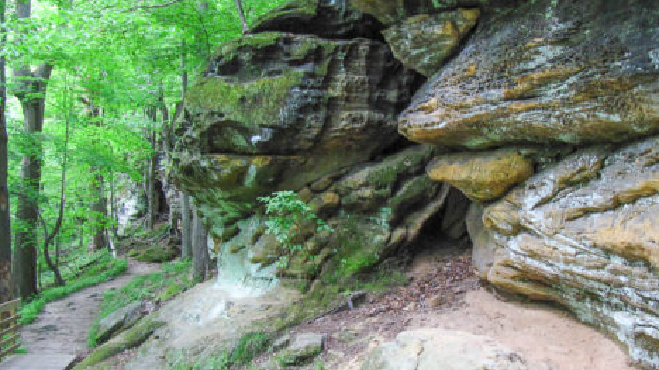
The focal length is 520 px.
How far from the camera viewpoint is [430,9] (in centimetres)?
779

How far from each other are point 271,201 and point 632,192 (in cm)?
585

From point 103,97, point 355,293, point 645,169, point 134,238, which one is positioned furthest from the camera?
point 134,238

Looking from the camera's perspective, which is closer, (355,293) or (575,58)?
(575,58)

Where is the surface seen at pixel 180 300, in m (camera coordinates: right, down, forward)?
(-3.06, 2.46, 11.60)

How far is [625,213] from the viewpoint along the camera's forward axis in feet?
18.3

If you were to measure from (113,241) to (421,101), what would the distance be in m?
18.5

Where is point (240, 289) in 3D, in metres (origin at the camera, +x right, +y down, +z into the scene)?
(-1.71, 2.07, 10.68)

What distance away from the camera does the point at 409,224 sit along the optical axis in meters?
9.78

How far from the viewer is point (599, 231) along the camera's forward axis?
5814 mm

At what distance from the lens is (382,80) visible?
9859 mm

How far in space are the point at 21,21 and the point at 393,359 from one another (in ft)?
31.1

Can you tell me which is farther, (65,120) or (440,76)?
(65,120)

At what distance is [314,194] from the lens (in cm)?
1013

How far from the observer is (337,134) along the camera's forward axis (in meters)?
9.74

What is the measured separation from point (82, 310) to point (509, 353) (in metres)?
14.0

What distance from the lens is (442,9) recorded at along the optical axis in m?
7.68

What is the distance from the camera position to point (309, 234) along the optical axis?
9.98m

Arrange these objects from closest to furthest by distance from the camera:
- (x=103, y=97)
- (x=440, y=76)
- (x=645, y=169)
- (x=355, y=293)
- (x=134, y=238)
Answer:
(x=645, y=169) < (x=440, y=76) < (x=355, y=293) < (x=103, y=97) < (x=134, y=238)

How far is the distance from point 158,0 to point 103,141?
762cm

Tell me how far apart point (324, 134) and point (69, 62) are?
7.67 meters

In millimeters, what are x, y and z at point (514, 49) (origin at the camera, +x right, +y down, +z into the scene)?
(2430, -1774, 6656)

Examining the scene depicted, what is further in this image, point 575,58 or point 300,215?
point 300,215
